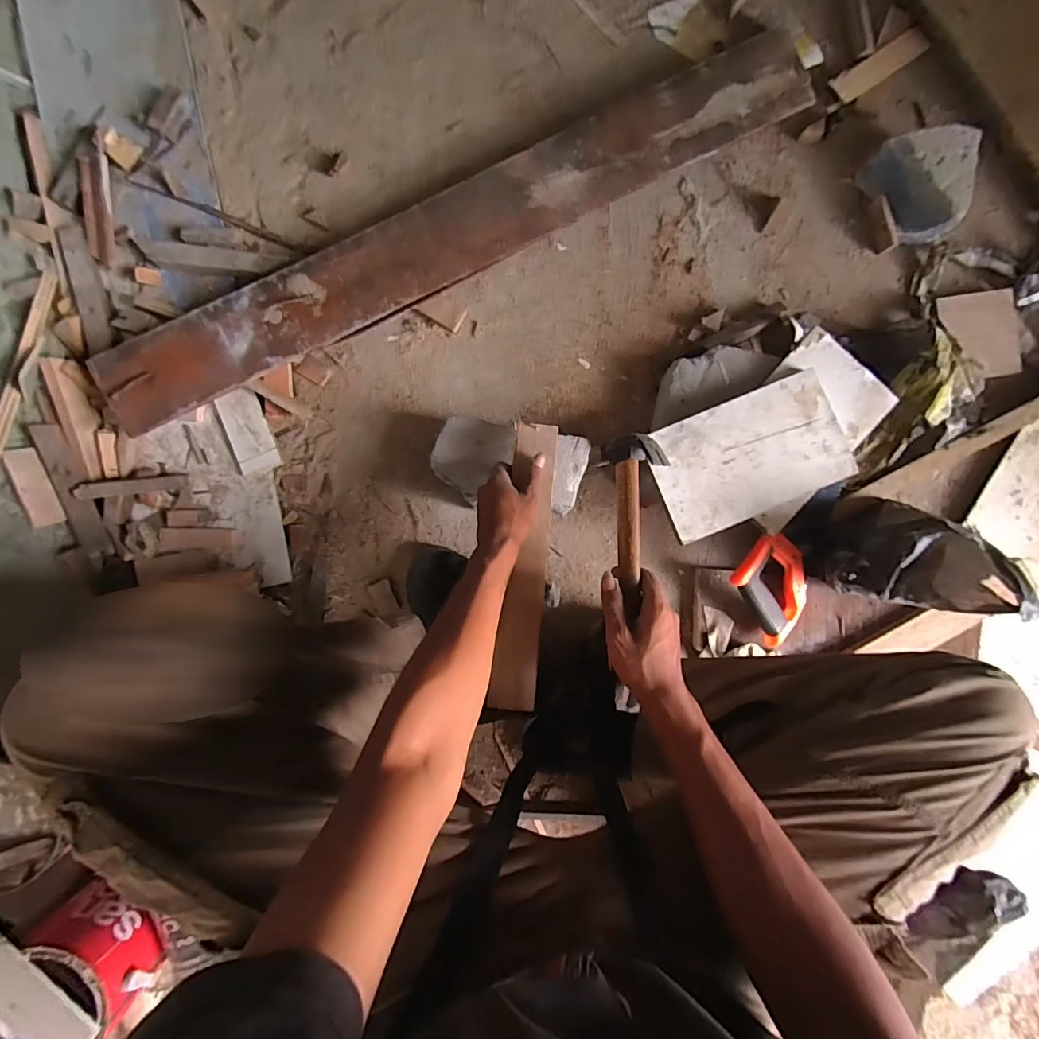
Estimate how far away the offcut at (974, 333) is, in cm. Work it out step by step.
Opposite edges: (986, 290), (986, 379)
Actual size ~ 13.1 cm
Apparent size = 379 - 290 = 89 px
Focal length ~ 470 px
Distance = focal length * actual size / apparent size = 470 * 13.1 / 89 = 69.2 cm
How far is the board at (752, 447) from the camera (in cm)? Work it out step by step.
Opposite edges: (662, 502), (841, 427)
Actual size ~ 24.9 cm
Apparent size = sqrt((841 - 662)**2 + (502 - 427)**2) = 194 px
Distance = focal length * actual size / apparent size = 470 * 24.9 / 194 = 60.3 cm
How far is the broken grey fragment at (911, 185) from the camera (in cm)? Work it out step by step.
Opposite edges: (855, 183), (975, 183)
Actual size ~ 17.1 cm
Apparent size = 975 - 855 = 120 px
Distance = focal length * actual size / apparent size = 470 * 17.1 / 120 = 67.0 cm
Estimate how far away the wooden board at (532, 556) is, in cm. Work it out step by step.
Opposite edges: (541, 424), (509, 712)
Actual size ~ 34.6 cm
Apparent size = sqrt((541 - 509)**2 + (712 - 424)**2) = 290 px
Distance = focal length * actual size / apparent size = 470 * 34.6 / 290 = 56.1 cm
